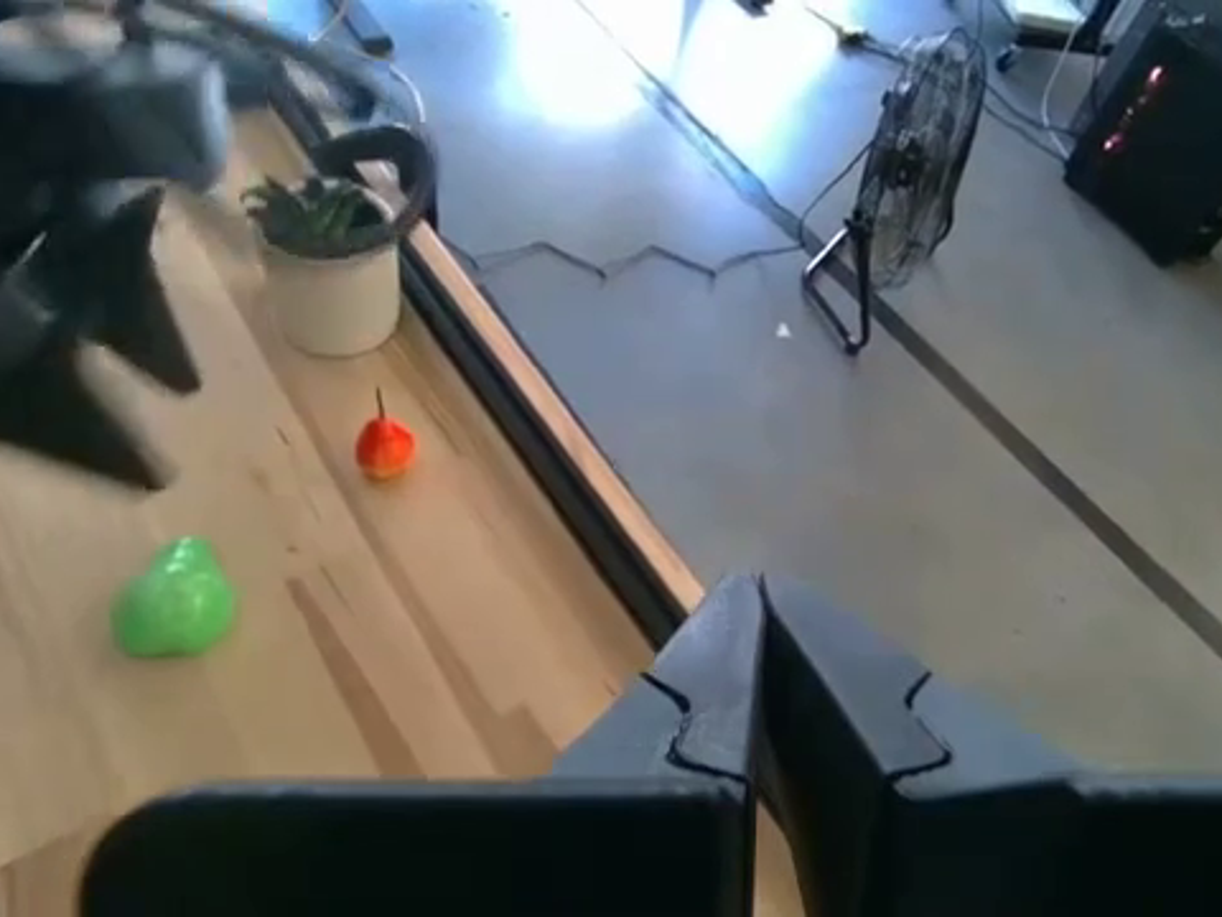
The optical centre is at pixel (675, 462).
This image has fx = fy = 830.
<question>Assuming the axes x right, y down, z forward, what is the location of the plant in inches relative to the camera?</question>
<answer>(-8.4, -5.4, 18.0)</answer>
